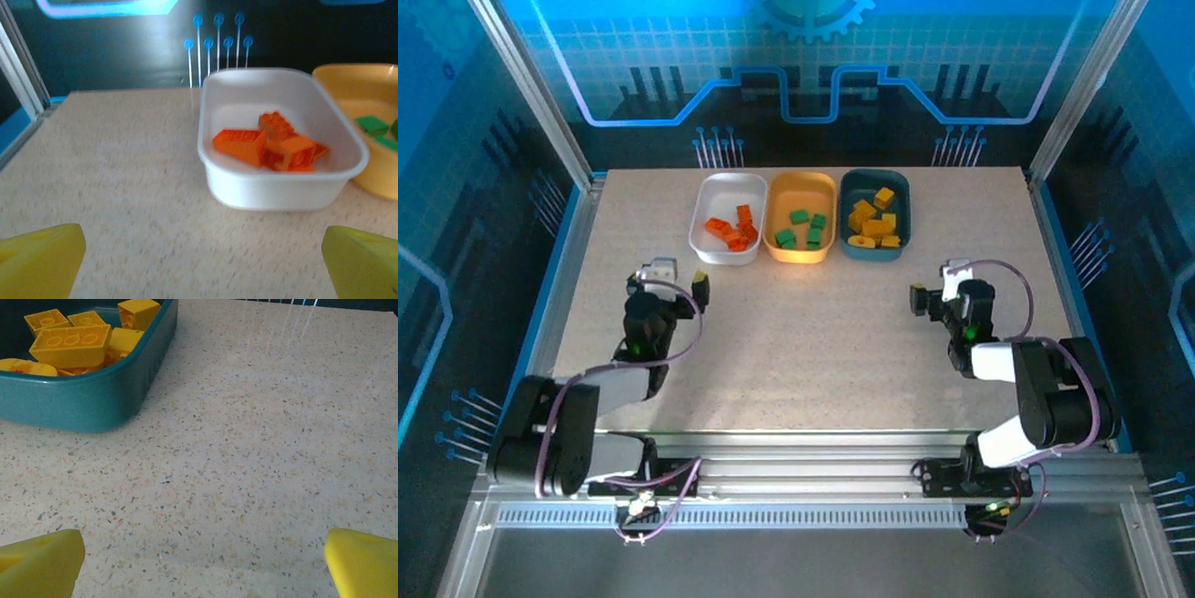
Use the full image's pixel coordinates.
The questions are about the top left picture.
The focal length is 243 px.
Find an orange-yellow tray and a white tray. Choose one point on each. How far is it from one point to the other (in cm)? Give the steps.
Orange-yellow tray: pixel (367, 84), depth ~ 40.1 cm
White tray: pixel (279, 180), depth ~ 20.4 cm
Gap across the image ~ 25.3 cm
Depth gap = 40.1 - 20.4 = 19.7 cm
Total distance = sqrt(gap across the image**2 + depth gap**2) = sqrt(25.3**2 + 19.7**2) = 32.1 cm
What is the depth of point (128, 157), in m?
0.33
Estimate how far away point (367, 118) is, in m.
0.35
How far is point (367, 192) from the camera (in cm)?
27.0
